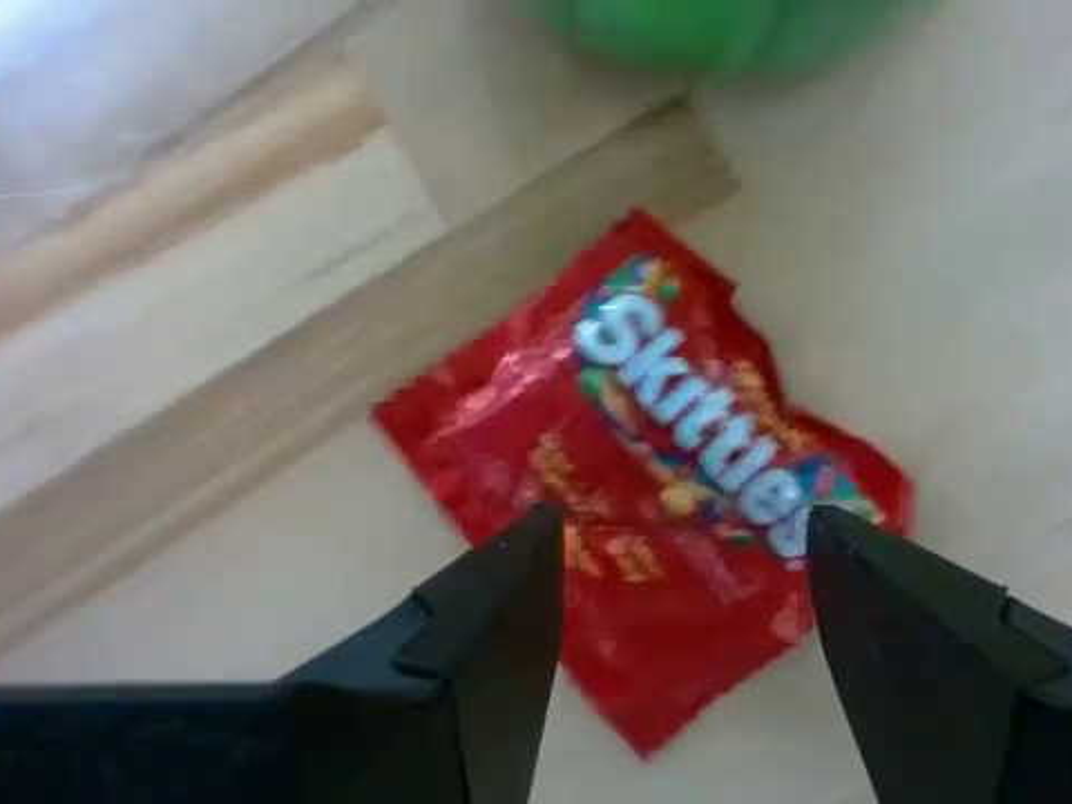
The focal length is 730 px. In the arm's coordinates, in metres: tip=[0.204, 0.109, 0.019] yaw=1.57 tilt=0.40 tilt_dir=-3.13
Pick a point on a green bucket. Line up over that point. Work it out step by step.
Green bucket: at (657, 34)
Going straight down, the gripper lands at: (680, 521)
Gap right in the picture: about -0.003 m
Gap up in the picture: about 0.080 m
Picture right, in the arm's axes = (cos(yaw), sin(yaw)) = (cos(1.57), sin(1.57)) = (0.001, 1.000)
Picture up, in the arm's axes = (-sin(yaw), cos(yaw)) = (-1.000, 0.001)
Move = gap right * picture right + gap up * picture up = -0.003 * (0.001, 1.000) + 0.080 * (-1.000, 0.001) = (-0.080, -0.003) m
New position = tip + move = (0.204, 0.109) + (-0.080, -0.003) = (0.124, 0.106) m
Distance to move = sqrt((-0.080)^2 + (-0.003)^2) = 0.080 m
Lined up to begin with (within 0.02 m)? 0.080 >= 0.02, so no
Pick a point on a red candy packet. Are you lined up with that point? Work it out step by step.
Red candy packet: at (608, 412)
Going straight down, the gripper lands at: (680, 521)
Gap right in the picture: about -0.012 m
Gap up in the picture: about 0.020 m
Picture right, in the arm's axes = (cos(yaw), sin(yaw)) = (cos(1.57), sin(1.57)) = (0.001, 1.000)
Picture up, in the arm's axes = (-sin(yaw), cos(yaw)) = (-1.000, 0.001)
Move = gap right * picture right + gap up * picture up = -0.012 * (0.001, 1.000) + 0.020 * (-1.000, 0.001) = (-0.020, -0.012) m
New position = tip + move = (0.204, 0.109) + (-0.020, -0.012) = (0.184, 0.097) m
Distance to move = sqrt((-0.020)^2 + (-0.012)^2) = 0.023 m
Lined up (within 0.02 m)? 0.023 >= 0.02, so no
